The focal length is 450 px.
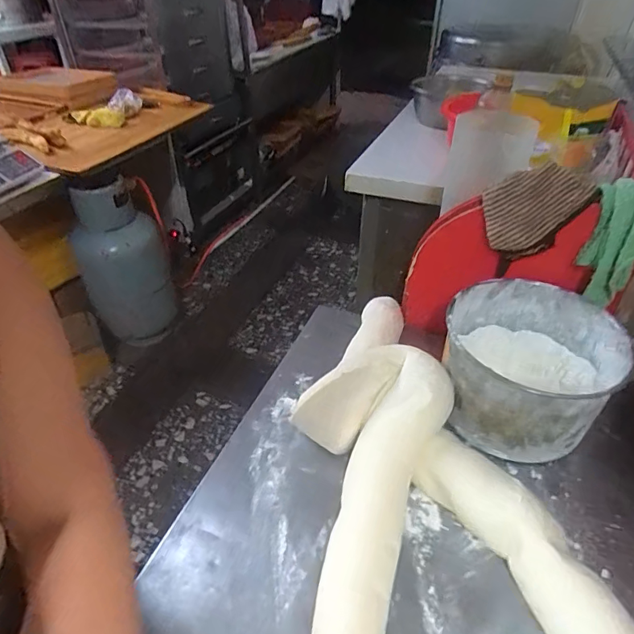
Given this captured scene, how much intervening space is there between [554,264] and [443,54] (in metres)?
2.322

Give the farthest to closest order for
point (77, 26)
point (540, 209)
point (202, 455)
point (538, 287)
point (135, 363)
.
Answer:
point (77, 26), point (135, 363), point (202, 455), point (538, 287), point (540, 209)

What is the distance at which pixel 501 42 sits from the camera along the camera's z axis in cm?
241.2

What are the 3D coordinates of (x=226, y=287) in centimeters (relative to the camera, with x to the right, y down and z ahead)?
(-47.5, -15.4, 238.8)

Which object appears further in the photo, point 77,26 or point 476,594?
point 77,26

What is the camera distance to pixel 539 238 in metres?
0.605

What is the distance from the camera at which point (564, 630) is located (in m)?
0.427

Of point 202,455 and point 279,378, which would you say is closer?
point 279,378

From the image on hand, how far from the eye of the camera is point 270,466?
1.909 ft

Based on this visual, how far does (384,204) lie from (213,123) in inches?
61.42

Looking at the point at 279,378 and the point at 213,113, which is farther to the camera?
the point at 213,113

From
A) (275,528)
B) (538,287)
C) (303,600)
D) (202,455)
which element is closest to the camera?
(303,600)

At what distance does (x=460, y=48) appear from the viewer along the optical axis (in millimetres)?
2253

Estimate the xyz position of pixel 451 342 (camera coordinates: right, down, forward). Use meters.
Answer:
(0.165, 0.031, 0.556)

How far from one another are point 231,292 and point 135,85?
109.9 centimetres

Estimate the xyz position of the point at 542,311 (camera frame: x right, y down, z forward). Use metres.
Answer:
(0.328, -0.009, 0.660)

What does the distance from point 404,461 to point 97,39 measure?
8.634 feet

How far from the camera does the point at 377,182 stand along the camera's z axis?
122.6cm

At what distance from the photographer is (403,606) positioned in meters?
0.461

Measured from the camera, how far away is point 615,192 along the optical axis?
547 mm

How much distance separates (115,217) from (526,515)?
1.616 m

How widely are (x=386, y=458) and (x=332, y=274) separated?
1.873 metres

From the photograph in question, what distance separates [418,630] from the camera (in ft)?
1.462
